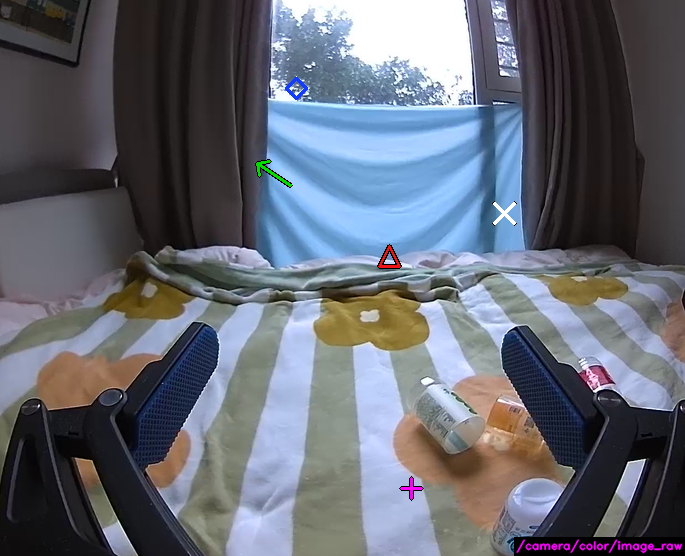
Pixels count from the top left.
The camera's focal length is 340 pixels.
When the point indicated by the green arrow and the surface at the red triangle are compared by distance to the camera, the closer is the point indicated by the green arrow.
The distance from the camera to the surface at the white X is 1.270m.
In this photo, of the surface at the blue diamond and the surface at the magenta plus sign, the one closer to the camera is the surface at the magenta plus sign.
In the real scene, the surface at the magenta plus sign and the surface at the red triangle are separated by 0.991m, point to point.
